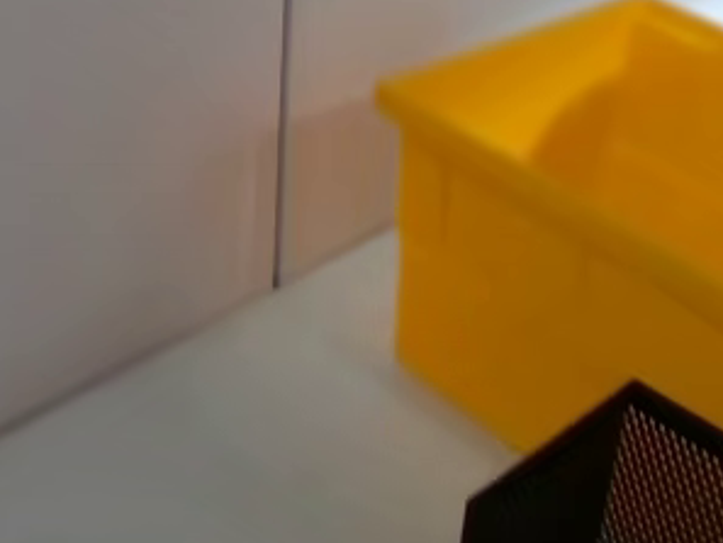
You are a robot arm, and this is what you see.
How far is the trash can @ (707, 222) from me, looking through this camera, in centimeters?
~57.6 cm
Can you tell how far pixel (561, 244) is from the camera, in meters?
~0.465 m
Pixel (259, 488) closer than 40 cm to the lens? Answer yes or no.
No
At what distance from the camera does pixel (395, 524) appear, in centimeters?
~49.9 cm
